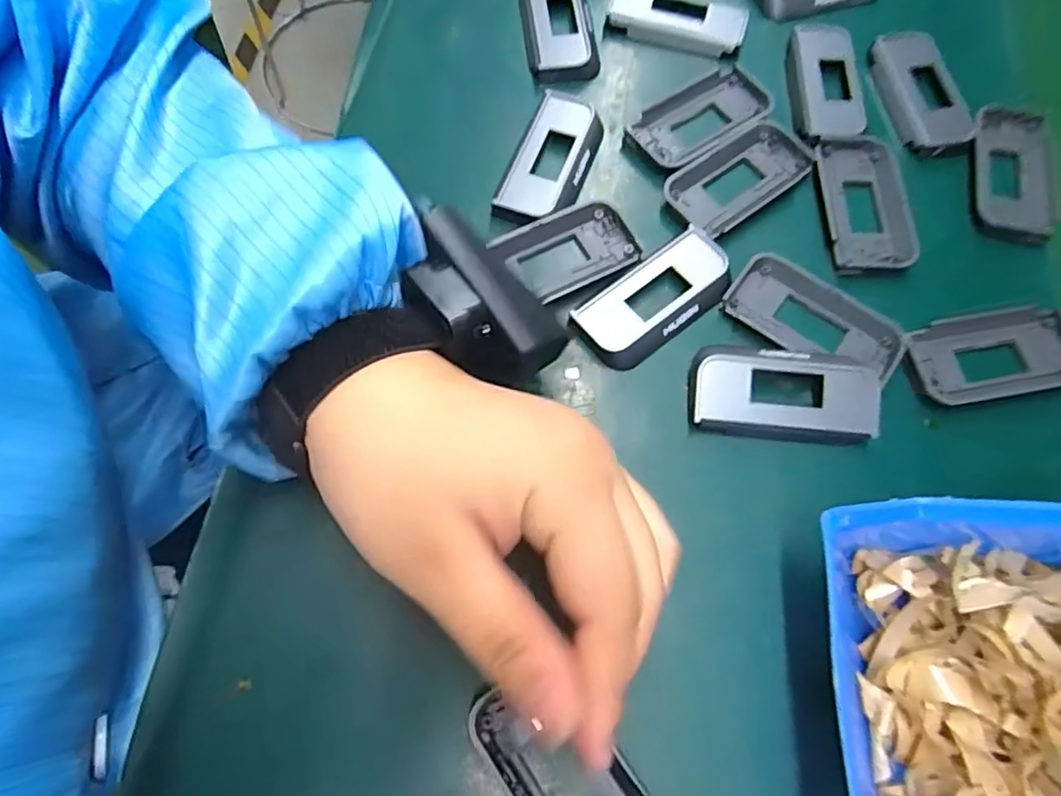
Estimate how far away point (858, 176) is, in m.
0.30
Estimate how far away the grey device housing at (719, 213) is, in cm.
30.9
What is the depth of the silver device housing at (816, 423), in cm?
26.2
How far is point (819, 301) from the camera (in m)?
0.28
